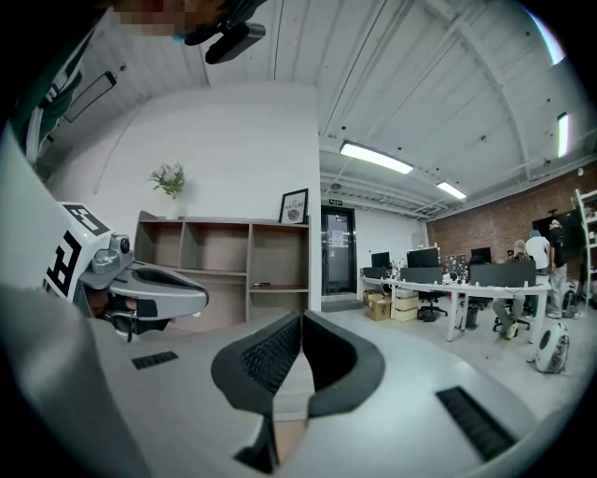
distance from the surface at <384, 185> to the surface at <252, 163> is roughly 10.1 ft
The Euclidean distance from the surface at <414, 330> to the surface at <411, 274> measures 3.1 ft.
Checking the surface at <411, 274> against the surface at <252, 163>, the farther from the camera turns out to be the surface at <411, 274>.
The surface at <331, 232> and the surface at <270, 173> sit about 10.5 ft from each other.
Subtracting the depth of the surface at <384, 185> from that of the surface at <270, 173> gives -6.6 ft.
